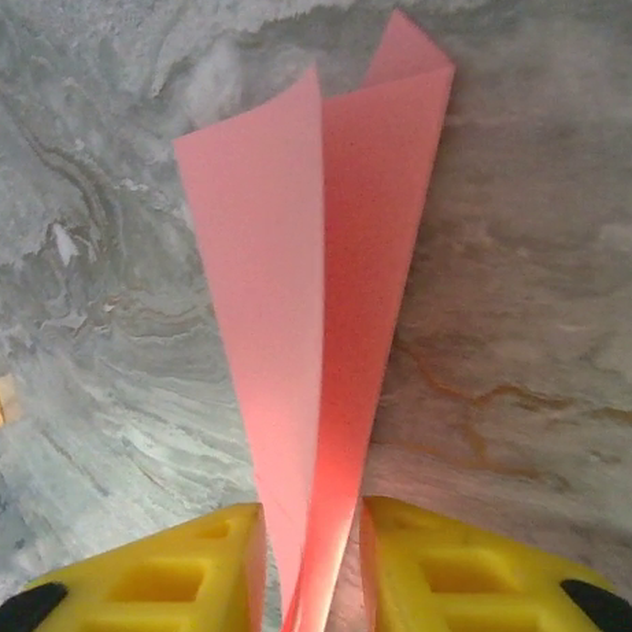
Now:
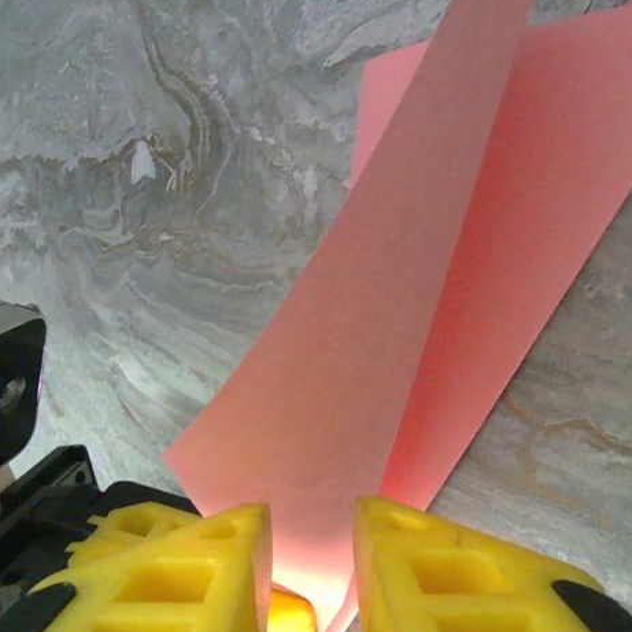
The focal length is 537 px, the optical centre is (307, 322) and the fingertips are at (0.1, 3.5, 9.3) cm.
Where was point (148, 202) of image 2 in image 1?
[83, 279]
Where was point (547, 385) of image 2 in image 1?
[460, 356]
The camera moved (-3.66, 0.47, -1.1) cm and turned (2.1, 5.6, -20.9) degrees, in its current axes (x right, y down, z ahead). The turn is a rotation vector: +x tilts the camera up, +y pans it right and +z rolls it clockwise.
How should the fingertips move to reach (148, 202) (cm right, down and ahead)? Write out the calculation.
In image 1: (83, 279)
Lens distortion: small
With the camera's turn undone = (83, 279) rotated by (-2.1, -5.6, 20.9) degrees = (49, 207)
Parallax in x = 49 - 148 = -99 px
Pixels from centre = 49 - 307 = -258 px
Depth = (focal length · move right - pixels from centre · move ahead) / parallax = (537 · (-3.66) - (-258) · (-1.1)) / (-99) = (-1965.42 - 283.8) / (-99) = -2249.22 / (-99) = 22.7 cm
Right of the camera = (x - centre x) · depth / focal length = (148 - 307) · 22.7 / 537 = -6.7 cm
Down from the camera = (y - centre y) · depth / focal length = (202 - 322) · 22.7 / 537 = -5.1 cm
Offset = (right, down, depth) - fingertips = (-6.7, -5.1, 22.7) - (0.1, 3.5, 9.3) = (-6.8, -8.6, 13.4) cm
Between the fingers? no
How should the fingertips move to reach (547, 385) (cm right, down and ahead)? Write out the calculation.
In image 1: (460, 356)
Lens distortion: small
With the camera's turn undone = (460, 356) rotated by (-2.1, -5.6, 20.9) degrees = (381, 417)
Parallax in x = 381 - 547 = -166 px
Pixels from centre = 381 - 307 = 74 px
Depth = (focal length · move right - pixels from centre · move ahead) / parallax = (537 · (-3.66) - 74 · (-1.1)) / (-166) = (-1965.42 - (-81.4)) / (-166) = -1884.02 / (-166) = 11.3 cm
Right of the camera = (x - centre x) · depth / focal length = (547 - 307) · 11.3 / 537 = 5.1 cm
Down from the camera = (y - centre y) · depth / focal length = (385 - 322) · 11.3 / 537 = 1.3 cm
Offset = (right, down, depth) - fingertips = (5.1, 1.3, 11.3) - (0.1, 3.5, 9.3) = (5.0, -2.2, 2.0) cm
Between the fingers? no
